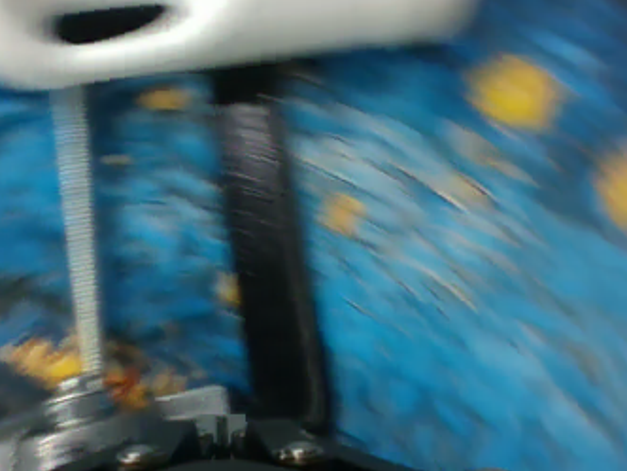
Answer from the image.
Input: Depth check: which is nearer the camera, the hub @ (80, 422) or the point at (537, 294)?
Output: hub @ (80, 422)
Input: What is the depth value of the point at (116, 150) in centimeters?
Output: 50.9
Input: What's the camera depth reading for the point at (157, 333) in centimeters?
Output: 49.8
